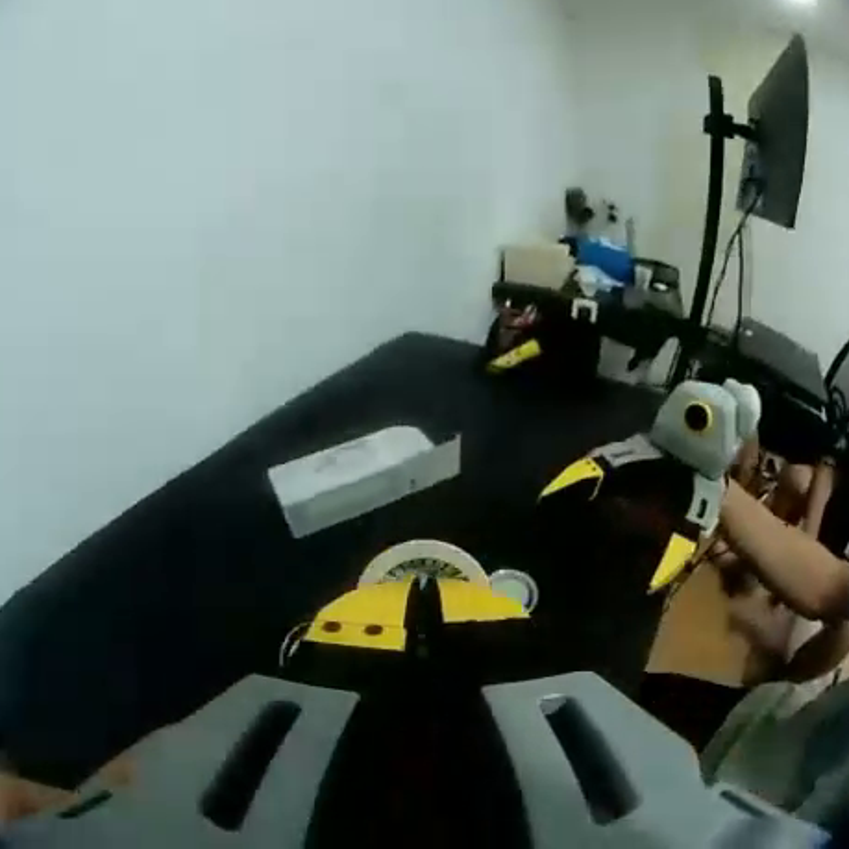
Q1. Please report the distance between the lens and the black worktop. Roughly is fine.
A1. Roughly 40 centimeters

Q2. Please determine how far apart the black worktop located at (182, 572) and the white oblong box located at (363, 478) are. Roughly is fine.
A2. Roughly 27 centimeters

Q3. For a two-finger grasp, how wide is the white oblong box? Roughly is fine.
A3. Roughly 10 centimeters

